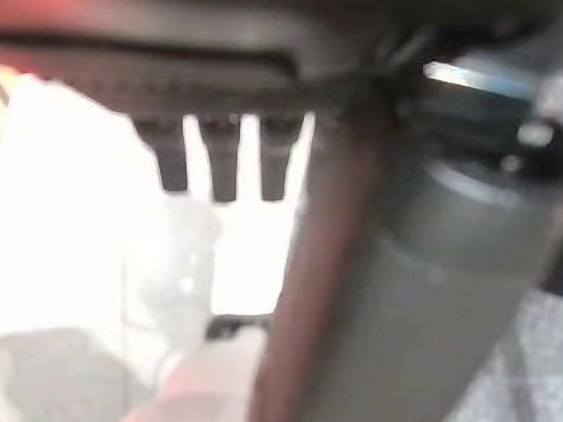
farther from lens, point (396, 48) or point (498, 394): point (498, 394)
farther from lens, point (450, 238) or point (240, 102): point (240, 102)
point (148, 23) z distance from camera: 5cm
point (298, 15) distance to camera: 5cm
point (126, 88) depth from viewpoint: 7cm
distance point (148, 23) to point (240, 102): 2cm
